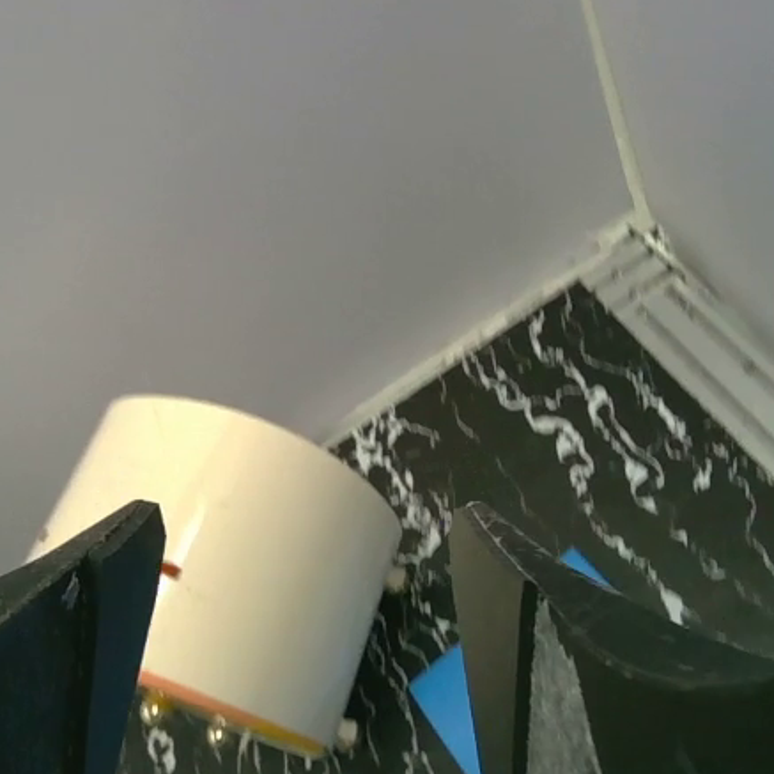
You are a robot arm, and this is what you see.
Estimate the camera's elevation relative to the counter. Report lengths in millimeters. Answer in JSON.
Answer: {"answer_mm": 562}
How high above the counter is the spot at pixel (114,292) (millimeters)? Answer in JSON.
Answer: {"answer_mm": 248}
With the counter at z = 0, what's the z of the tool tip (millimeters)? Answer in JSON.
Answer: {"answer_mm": 446}
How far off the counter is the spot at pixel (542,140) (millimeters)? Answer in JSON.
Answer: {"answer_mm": 134}
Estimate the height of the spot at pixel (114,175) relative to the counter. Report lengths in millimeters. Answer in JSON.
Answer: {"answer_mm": 321}
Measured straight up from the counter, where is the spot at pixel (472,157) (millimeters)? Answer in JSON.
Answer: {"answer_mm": 159}
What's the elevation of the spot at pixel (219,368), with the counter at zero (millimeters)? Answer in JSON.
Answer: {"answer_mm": 127}
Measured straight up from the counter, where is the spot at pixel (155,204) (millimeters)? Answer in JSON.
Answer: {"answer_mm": 286}
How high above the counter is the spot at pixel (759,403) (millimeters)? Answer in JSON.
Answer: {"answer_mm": 0}
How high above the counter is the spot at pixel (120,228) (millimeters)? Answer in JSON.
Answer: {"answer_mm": 288}
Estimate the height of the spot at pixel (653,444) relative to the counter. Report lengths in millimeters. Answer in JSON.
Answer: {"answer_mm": 0}
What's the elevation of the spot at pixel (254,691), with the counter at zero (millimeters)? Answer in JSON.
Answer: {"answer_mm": 185}
